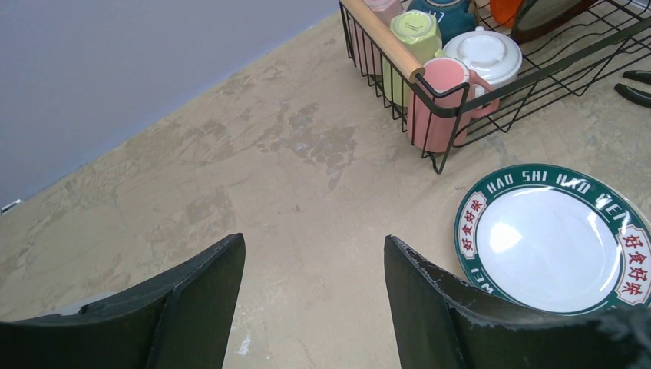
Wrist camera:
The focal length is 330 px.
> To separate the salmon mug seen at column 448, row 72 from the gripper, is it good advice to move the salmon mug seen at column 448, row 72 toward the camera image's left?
no
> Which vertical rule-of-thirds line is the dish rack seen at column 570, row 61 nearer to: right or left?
right
